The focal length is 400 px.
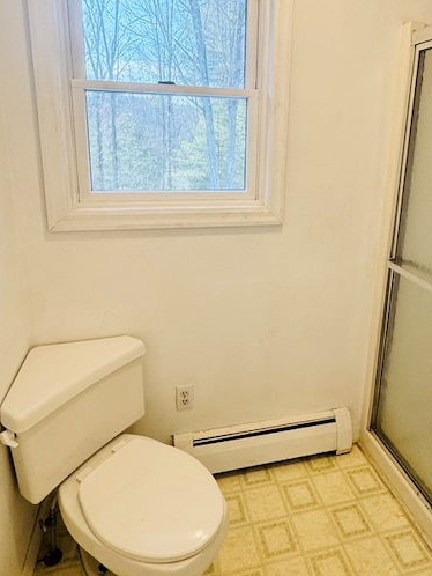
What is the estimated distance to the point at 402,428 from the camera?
5.64 ft

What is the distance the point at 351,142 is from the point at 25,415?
136 cm

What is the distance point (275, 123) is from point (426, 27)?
65 centimetres

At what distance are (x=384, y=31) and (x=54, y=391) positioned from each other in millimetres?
1598

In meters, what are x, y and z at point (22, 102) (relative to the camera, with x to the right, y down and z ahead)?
(-0.57, -0.57, 1.18)

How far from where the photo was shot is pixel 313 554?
4.89 feet

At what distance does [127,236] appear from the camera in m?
1.41

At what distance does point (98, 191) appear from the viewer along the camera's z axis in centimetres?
140

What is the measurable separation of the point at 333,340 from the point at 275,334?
27 centimetres

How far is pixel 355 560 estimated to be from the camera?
1462 mm

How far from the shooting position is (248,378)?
1725mm

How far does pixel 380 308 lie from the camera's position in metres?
1.66

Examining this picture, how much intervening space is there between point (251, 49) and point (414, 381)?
143 cm

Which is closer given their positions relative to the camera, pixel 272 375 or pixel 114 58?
pixel 114 58

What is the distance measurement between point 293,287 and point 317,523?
34.0 inches

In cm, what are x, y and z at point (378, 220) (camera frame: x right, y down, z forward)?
(66, -28, 154)

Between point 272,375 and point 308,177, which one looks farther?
point 272,375

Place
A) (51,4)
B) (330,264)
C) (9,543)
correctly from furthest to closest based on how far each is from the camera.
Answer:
(330,264), (9,543), (51,4)

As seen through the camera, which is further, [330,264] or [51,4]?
[330,264]

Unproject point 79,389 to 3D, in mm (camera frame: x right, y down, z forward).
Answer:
(-397, 282, 1290)

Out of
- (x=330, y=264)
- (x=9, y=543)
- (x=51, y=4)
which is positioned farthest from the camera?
(x=330, y=264)

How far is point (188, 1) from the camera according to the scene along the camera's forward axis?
4.09 ft

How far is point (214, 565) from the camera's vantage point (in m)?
1.50
